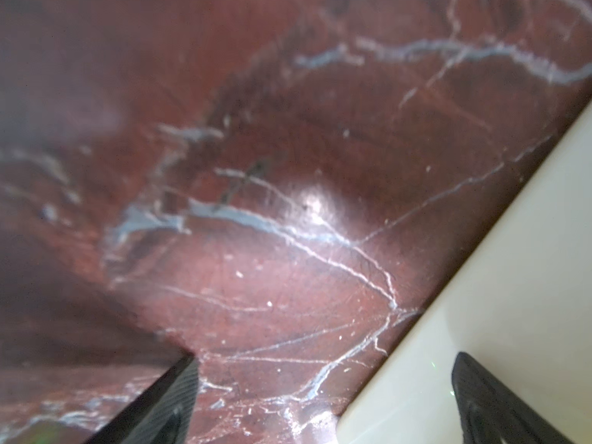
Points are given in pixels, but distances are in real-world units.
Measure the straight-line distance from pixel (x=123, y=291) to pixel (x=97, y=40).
5.6 centimeters
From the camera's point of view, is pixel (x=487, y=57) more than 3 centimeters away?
yes
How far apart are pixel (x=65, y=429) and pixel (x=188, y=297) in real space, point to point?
8.3 centimeters
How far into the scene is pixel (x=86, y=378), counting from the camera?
9.4 centimeters
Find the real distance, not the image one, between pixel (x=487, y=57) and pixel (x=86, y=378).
14.4 centimeters
